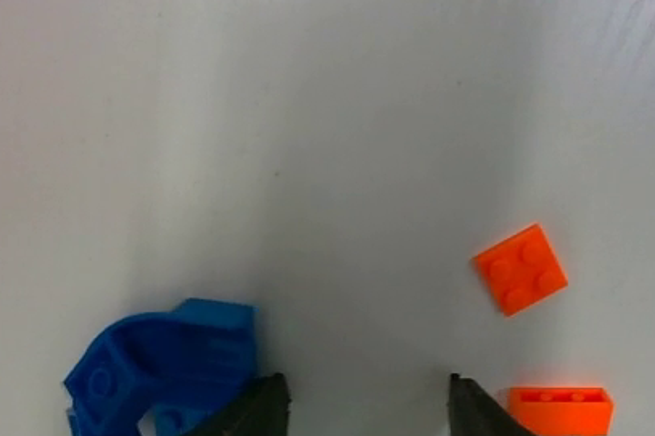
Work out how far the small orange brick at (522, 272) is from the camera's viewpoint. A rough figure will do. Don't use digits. six inches
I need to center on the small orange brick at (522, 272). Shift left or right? right
